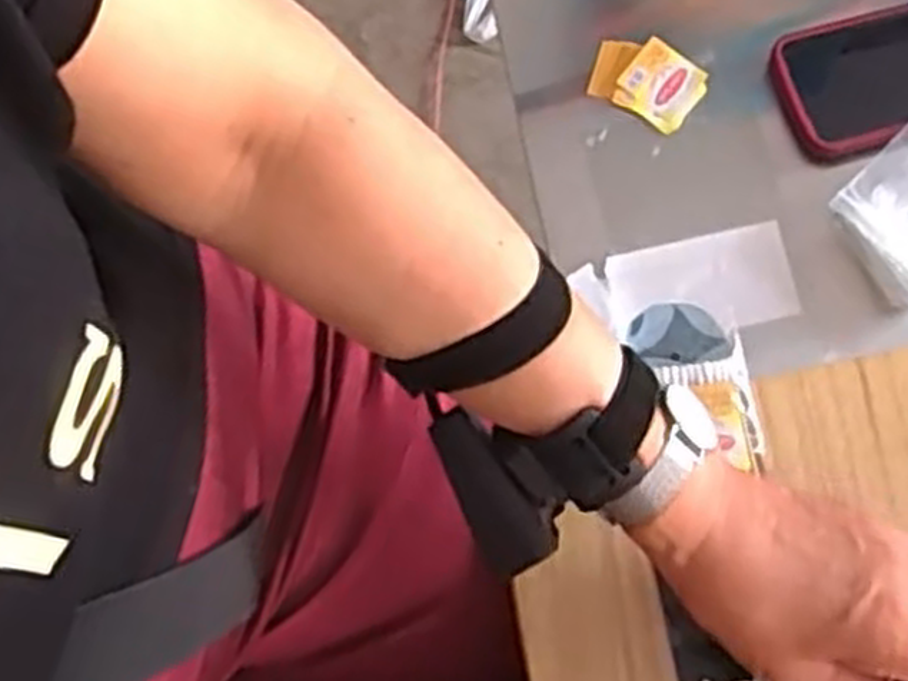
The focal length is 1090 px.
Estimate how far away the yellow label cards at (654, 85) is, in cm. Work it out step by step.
Edge pixels: (598, 46), (702, 101)
Physical span ≈ 7.3 cm
Span in pixels = √((702 − 598)² + (101 − 46)²) = 118 px
Distance from the camera = focal length × physical span ÷ span in pixels = 1090 × 7.3 ÷ 118 = 67.4 cm
